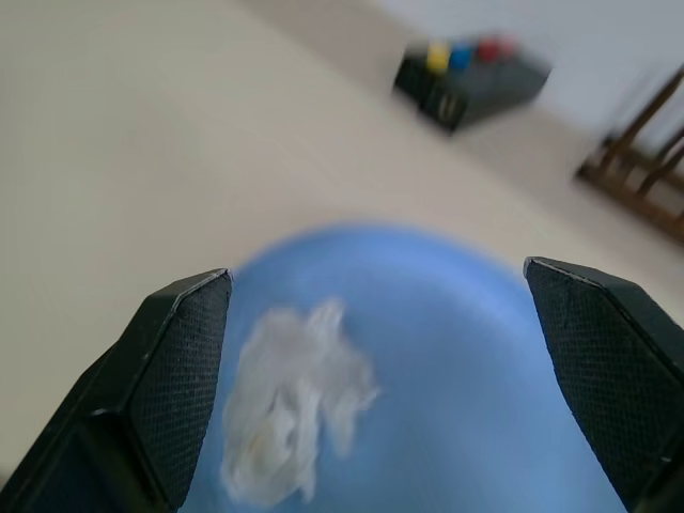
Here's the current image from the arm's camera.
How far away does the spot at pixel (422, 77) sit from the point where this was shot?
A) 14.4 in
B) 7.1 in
A) 14.4 in
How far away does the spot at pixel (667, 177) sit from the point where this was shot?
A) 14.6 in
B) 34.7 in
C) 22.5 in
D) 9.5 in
A) 14.6 in
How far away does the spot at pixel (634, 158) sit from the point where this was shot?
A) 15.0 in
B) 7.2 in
A) 15.0 in
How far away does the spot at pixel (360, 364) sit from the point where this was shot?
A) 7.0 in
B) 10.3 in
A) 7.0 in
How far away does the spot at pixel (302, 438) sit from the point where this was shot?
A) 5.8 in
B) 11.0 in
A) 5.8 in
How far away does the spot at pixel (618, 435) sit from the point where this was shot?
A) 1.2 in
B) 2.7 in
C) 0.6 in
B) 2.7 in
